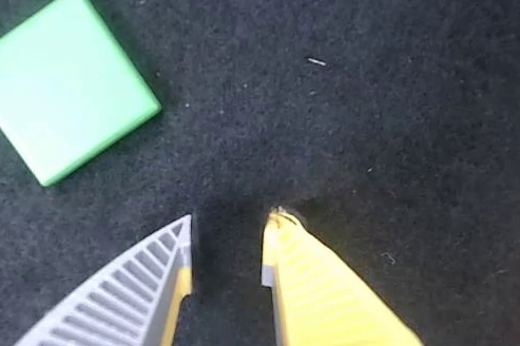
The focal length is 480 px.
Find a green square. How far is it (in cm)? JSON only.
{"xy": [59, 85], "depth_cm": 11.4}
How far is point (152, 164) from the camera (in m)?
0.128
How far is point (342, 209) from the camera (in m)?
0.131
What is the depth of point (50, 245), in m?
0.129
